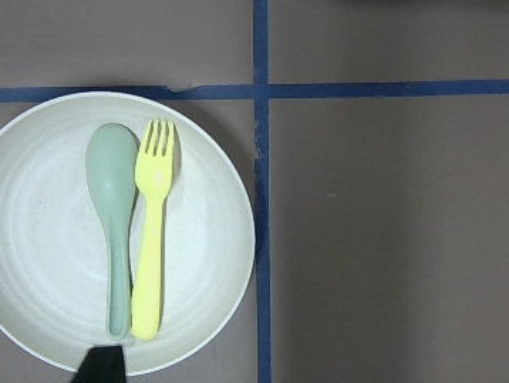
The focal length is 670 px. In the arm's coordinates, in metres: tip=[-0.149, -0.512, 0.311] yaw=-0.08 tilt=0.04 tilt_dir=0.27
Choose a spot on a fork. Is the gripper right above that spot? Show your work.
Fork: at (155, 150)
Where the gripper would land: (284, 169)
Offset right in the image: about -0.087 m
Offset up in the image: about 0.017 m
Image right, in the arm's axes = (cos(yaw), sin(yaw)) = (cos(-0.08), sin(-0.08)) = (0.997, -0.080)
Image up, in the arm's axes = (-sin(yaw), cos(yaw)) = (0.080, 0.997)
Move = offset right * image right + offset up * image up = -0.087 * (0.997, -0.080) + 0.017 * (0.080, 0.997) = (-0.085, 0.024) m
New position = tip + move = (-0.149, -0.512) + (-0.085, 0.024) = (-0.234, -0.488) m
Length of the move = sqrt((-0.085)^2 + 0.024^2) = 0.088 m
Lined up (within 0.02 m)? 0.088 >= 0.02, so no
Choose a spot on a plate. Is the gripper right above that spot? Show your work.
Plate: at (29, 225)
Where the gripper would land: (284, 169)
Offset right in the image: about -0.180 m
Offset up in the image: about -0.036 m
Image right, in the arm's axes = (cos(yaw), sin(yaw)) = (cos(-0.08), sin(-0.08)) = (0.997, -0.080)
Image up, in the arm's axes = (-sin(yaw), cos(yaw)) = (0.080, 0.997)
Move = offset right * image right + offset up * image up = -0.180 * (0.997, -0.080) + (-0.036) * (0.080, 0.997) = (-0.182, -0.021) m
New position = tip + move = (-0.149, -0.512) + (-0.182, -0.021) = (-0.331, -0.533) m
Length of the move = sqrt((-0.182)^2 + (-0.021)^2) = 0.183 m
Lined up (within 0.02 m)? 0.183 >= 0.02, so no
